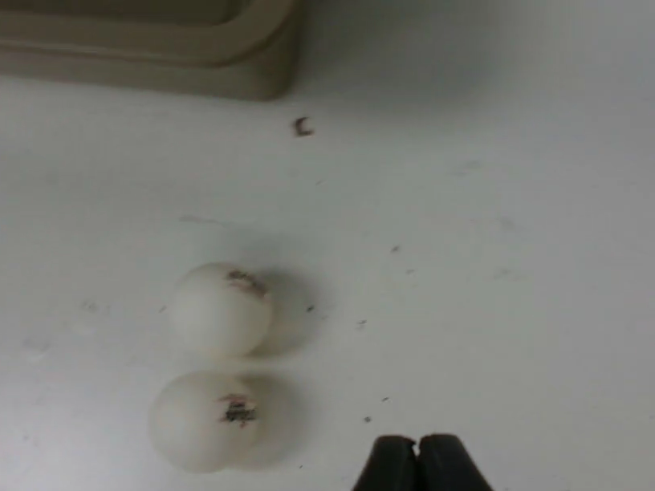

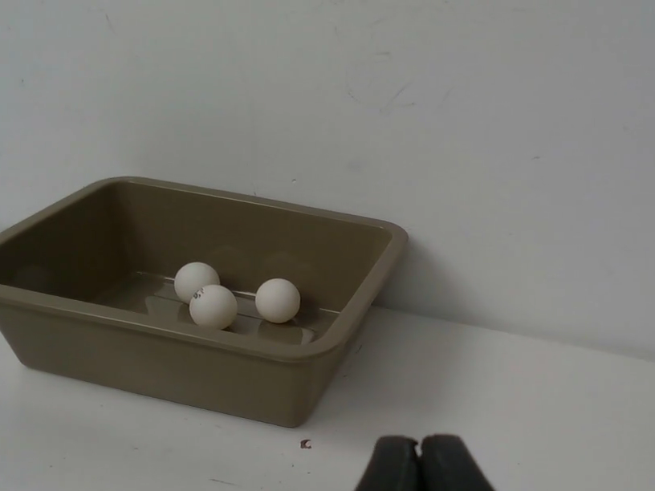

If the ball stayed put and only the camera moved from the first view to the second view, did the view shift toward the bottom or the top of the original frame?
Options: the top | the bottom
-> the bottom
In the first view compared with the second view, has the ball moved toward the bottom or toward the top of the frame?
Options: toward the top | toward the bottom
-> toward the bottom
